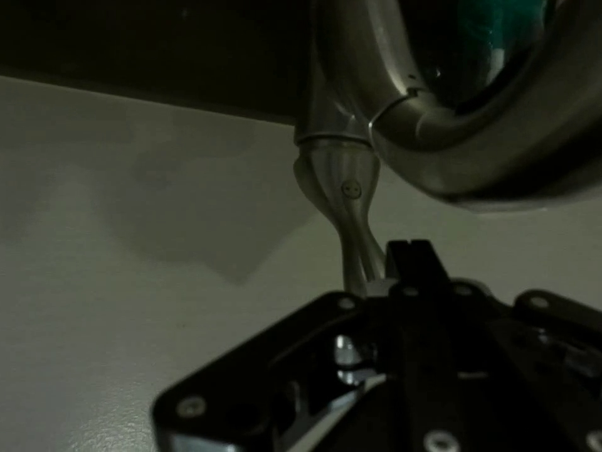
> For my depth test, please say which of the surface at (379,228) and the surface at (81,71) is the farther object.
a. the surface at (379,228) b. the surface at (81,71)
a
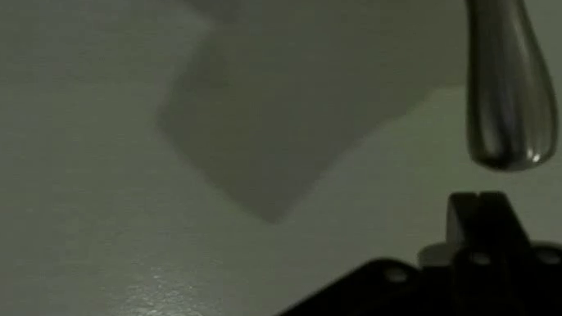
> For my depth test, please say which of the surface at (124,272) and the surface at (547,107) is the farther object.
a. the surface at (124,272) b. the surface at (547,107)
a
